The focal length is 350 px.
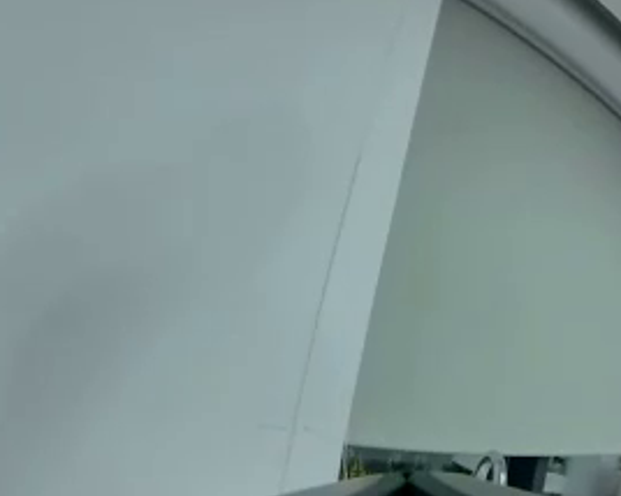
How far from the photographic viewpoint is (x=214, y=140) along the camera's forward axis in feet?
2.122

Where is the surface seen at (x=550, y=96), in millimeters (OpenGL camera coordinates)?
(900, 645, -1140)

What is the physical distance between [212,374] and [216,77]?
1.780 feet

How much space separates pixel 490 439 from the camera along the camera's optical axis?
2.526 feet

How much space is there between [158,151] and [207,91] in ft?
0.488

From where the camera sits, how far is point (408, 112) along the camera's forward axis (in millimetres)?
752

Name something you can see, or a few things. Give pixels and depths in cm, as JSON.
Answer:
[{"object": "wall", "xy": [89, 228], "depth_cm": 57.2}]

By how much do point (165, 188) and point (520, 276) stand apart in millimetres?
926

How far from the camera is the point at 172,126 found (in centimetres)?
63.9

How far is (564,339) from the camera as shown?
0.895 m

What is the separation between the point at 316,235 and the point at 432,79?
710 mm

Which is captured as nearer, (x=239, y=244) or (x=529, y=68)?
(x=239, y=244)

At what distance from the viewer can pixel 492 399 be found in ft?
2.619

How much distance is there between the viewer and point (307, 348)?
0.589 meters

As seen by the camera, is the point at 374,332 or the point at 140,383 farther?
the point at 374,332

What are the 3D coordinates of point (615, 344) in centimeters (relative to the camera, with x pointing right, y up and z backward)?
(112.5, -33.5, -95.0)

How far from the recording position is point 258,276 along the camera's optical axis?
1.984 ft
